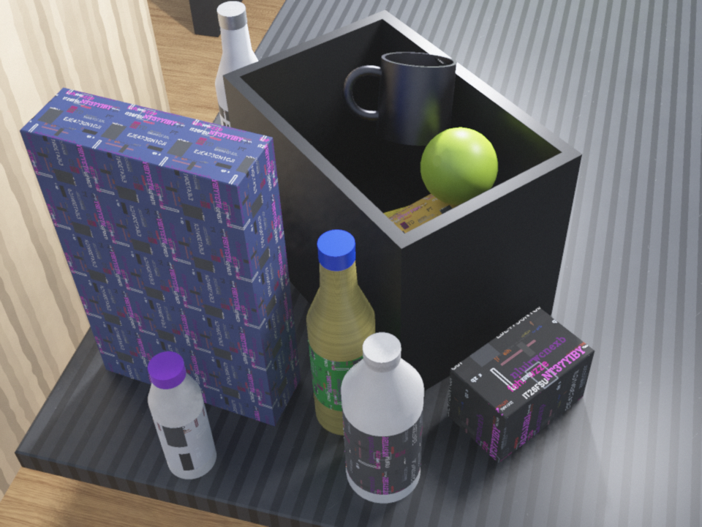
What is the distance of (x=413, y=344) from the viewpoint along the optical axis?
0.861 metres

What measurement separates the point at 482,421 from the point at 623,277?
28.0 cm

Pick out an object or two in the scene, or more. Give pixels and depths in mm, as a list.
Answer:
- bottle [180, 417]: 798 mm

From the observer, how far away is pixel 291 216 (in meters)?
0.942

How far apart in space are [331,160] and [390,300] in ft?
1.007

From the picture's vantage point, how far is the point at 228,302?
0.789 meters

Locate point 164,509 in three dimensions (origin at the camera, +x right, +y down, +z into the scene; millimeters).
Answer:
(-305, 401, 1530)

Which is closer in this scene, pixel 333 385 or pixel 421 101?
pixel 333 385

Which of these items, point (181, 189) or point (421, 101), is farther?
point (421, 101)

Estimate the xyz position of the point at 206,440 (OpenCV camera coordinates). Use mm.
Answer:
(-131, 160, 845)

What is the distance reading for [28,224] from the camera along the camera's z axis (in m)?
1.485

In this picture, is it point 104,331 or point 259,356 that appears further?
point 104,331

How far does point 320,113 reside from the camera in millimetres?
1026

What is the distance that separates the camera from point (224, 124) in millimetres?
1085

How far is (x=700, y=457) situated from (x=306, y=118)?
1.723ft

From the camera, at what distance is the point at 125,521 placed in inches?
59.70

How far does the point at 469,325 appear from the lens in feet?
2.955

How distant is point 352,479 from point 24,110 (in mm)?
875
